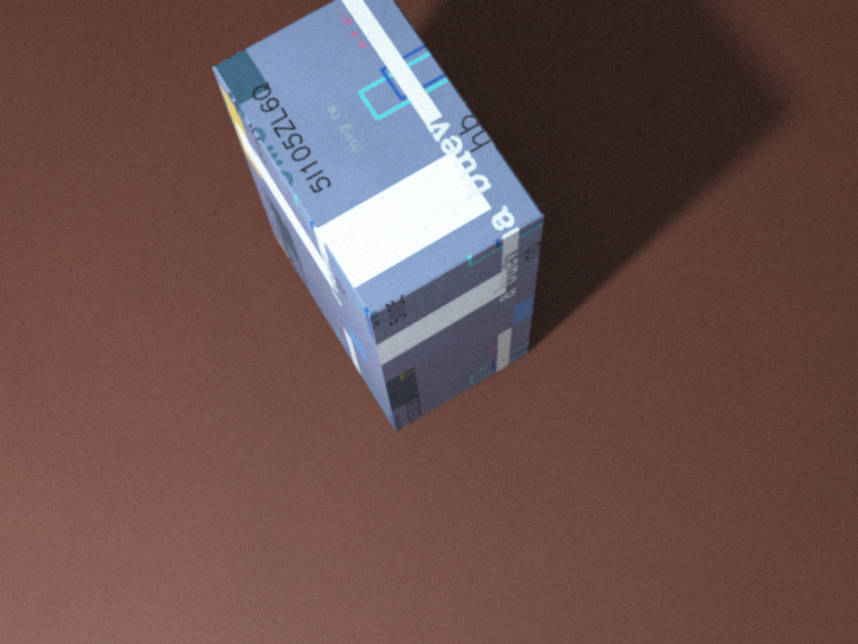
**How far back from the box at column 388, row 201 is the surface at column 677, row 453 along the optical axis in millimetres? Answer in a sentence.**
The front-to-back separation from the box at column 388, row 201 back to the surface at column 677, row 453 is 127mm.

**I'd like to know the distance between the surface at column 259, row 278 and the box at column 388, row 201. [millimetres] Answer in a sentence.**
The actual distance between the surface at column 259, row 278 and the box at column 388, row 201 is close to 170mm.

**What's the camera depth reading for the surface at column 236, row 121 in millimetres? Answer in a sentence.**
In this image, the depth of the surface at column 236, row 121 is roughly 485mm.

**Quick one: depth of the surface at column 511, row 321 in millimetres? Answer in a sentence.**
Measured from the camera, the surface at column 511, row 321 is 527mm away.

**For this image, determine the depth of the surface at column 710, row 326. [millimetres] Answer in a sentence.**
The depth of the surface at column 710, row 326 is 586mm.

**depth from camera for the surface at column 259, row 278
[millimetres] Answer in a sentence.**
Measured from the camera, the surface at column 259, row 278 is 600mm away.

**What distance is the surface at column 105, row 430 from the camera at in millimetres? Answer in a sentence.**
The surface at column 105, row 430 lies at roughly 581mm from the camera.

**What is the depth value of the surface at column 433, row 427 in millimetres? Answer in a sentence.**
The surface at column 433, row 427 is at a depth of 576mm.

